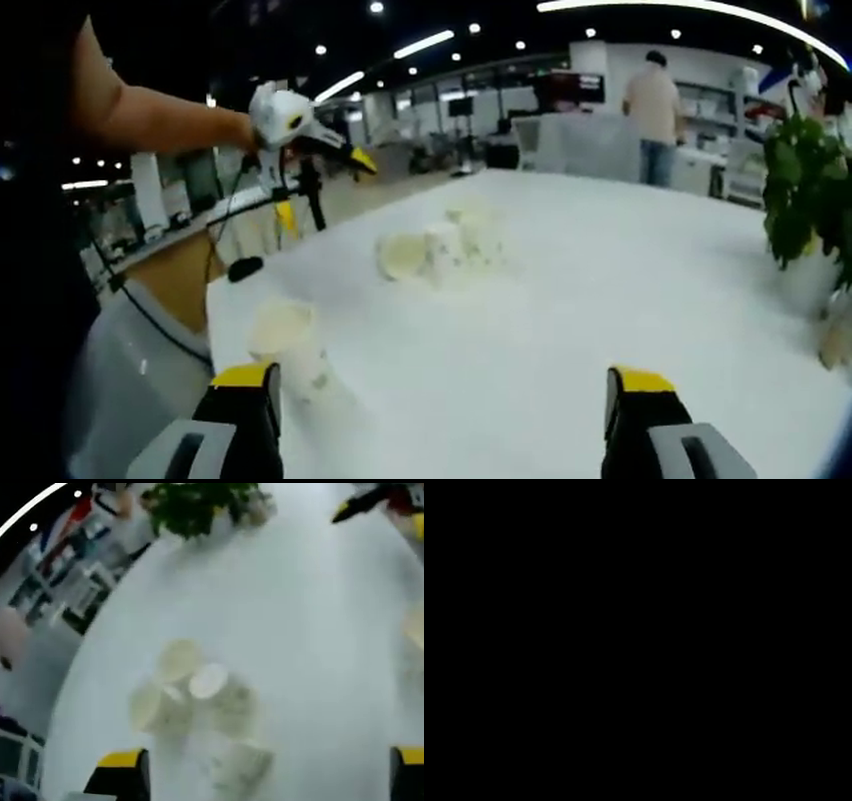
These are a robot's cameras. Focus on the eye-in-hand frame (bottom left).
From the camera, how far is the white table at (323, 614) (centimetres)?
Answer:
I'd estimate 31.1 centimetres.
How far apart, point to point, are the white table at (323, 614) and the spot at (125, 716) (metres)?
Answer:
That's roughly 0.428 metres.
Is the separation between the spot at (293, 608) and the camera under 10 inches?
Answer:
No
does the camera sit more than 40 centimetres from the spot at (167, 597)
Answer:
Yes
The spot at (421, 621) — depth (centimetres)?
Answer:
Somewhere near 13.6 centimetres.
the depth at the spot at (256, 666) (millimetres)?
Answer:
316 millimetres from the camera.
